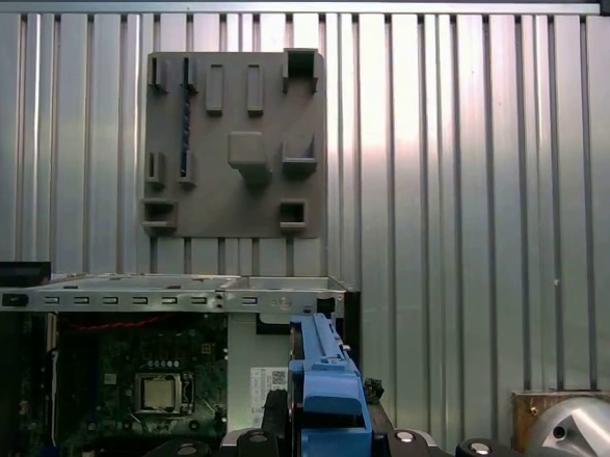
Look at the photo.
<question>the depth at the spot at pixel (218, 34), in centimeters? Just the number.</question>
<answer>49.2</answer>
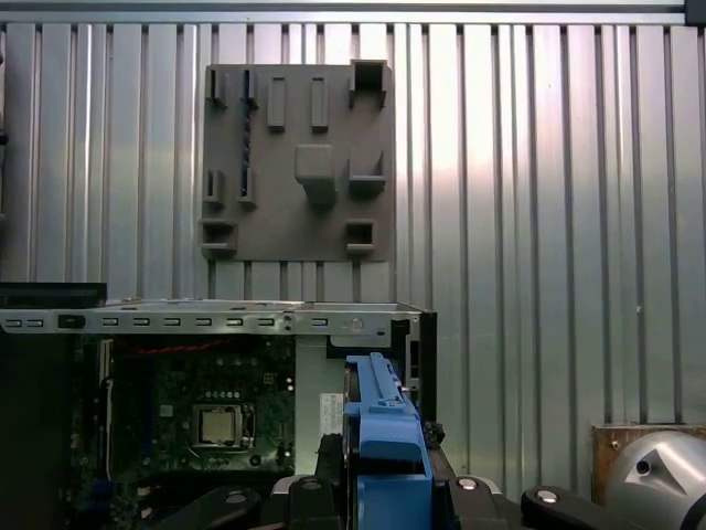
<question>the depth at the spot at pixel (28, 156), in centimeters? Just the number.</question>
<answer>48.2</answer>
